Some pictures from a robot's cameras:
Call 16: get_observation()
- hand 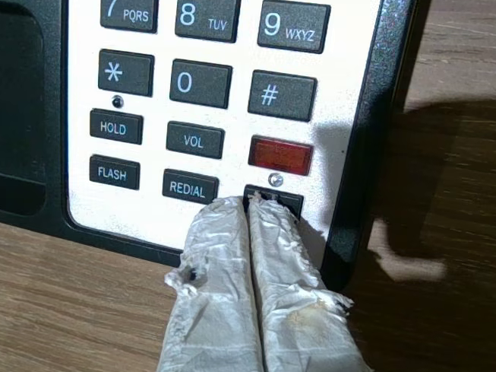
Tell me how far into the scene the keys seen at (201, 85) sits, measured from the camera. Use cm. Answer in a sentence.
The z-distance from the camera to the keys seen at (201, 85) is 11.3 centimeters.
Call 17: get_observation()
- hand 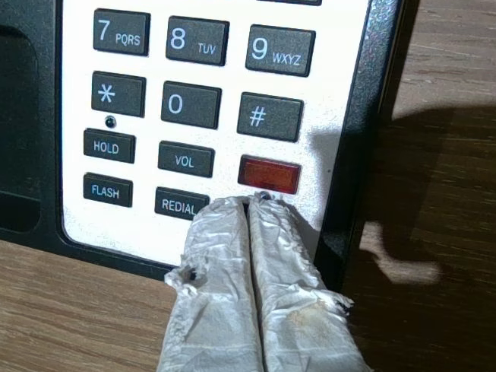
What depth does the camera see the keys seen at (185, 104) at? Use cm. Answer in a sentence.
From the lens, the keys seen at (185, 104) is about 11.6 centimeters away.
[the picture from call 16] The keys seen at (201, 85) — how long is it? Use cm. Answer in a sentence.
Physically, the keys seen at (201, 85) is about 1.4 centimeters in length.
